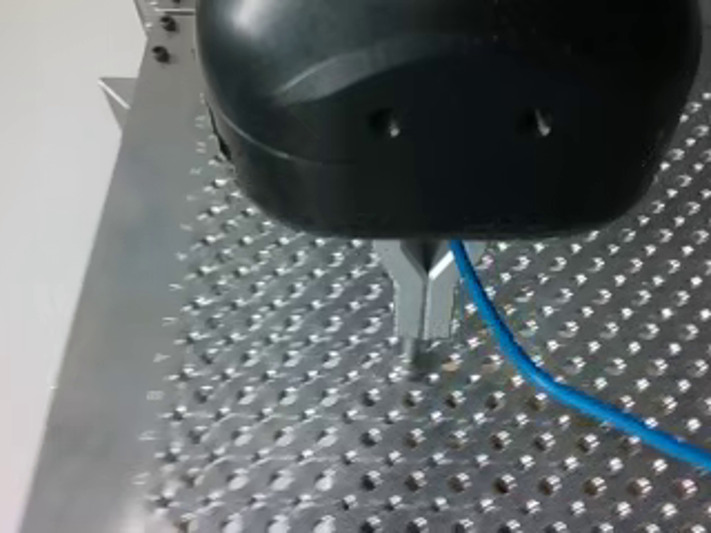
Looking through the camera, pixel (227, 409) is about 322 mm away.
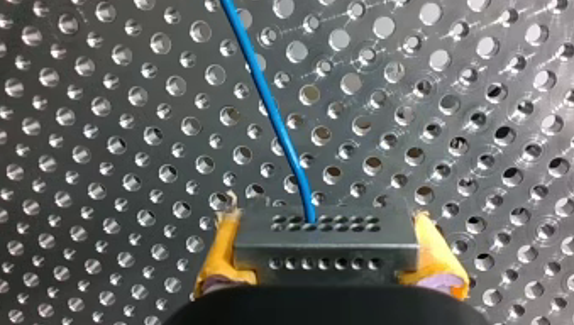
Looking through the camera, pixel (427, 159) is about 234 mm away.
